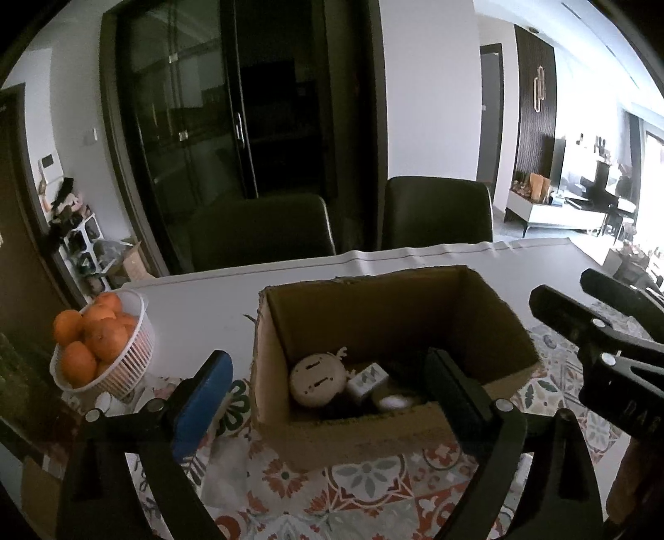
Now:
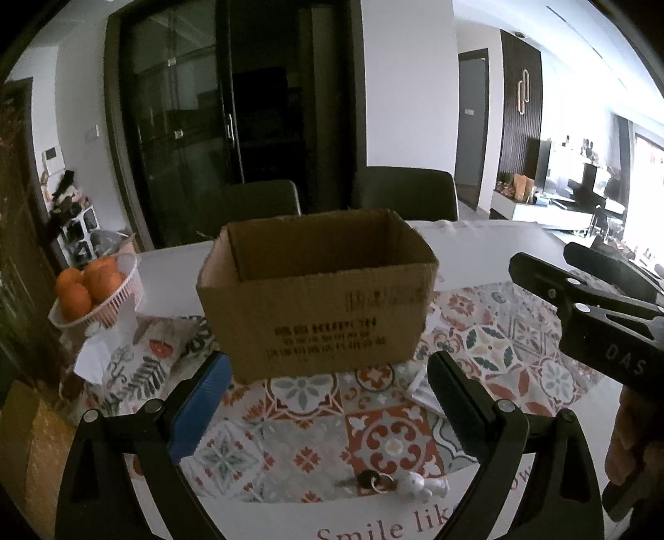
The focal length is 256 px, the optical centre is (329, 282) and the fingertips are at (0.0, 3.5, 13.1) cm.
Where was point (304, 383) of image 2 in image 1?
[369, 468]
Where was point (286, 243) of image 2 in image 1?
[346, 308]
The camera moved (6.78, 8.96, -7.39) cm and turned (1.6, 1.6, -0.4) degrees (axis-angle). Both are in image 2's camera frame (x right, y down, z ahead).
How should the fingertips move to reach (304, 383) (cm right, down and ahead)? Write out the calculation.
Match in image 1: (369, 468)
Lens distortion: too large to triangulate
Depth ≈ 29.6 cm
Right of the camera ≈ -3.1 cm
Down from the camera ≈ 12.4 cm
From the fingertips = (right, down, depth) - fingertips = (-3.1, 12.4, 29.6) - (0.0, 3.5, 13.1) = (-3.1, 8.9, 16.5) cm
Between the fingers? no
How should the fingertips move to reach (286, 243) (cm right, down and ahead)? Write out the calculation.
Match in image 1: (346, 308)
Lens distortion: small
Without the rotation = (346, 308) rotated by (-1.6, -1.6, 0.4) degrees = (339, 315)
Parallax in y = 315 - 243 = 72 px
Pixels from centre = 315 - 282 = 33 px
Depth = (focal length · move down - pixels from centre · move ahead) / parallax = (256 · 8.96 - 33 · (-7.39)) / 72 = (2293.76 - (-243.87)) / 72 = 2537.63 / 72 = 35.2 cm
Right of the camera = (x - centre x) · depth / focal length = (286 - 329) · 35.2 / 256 = -5.9 cm
Down from the camera = (y - centre y) · depth / focal length = (243 - 282) · 35.2 / 256 = -5.4 cm
From the fingertips = (right, down, depth) - fingertips = (-5.9, -5.4, 35.2) - (0.0, 3.5, 13.1) = (-5.9, -8.9, 22.1) cm
Between the fingers? no
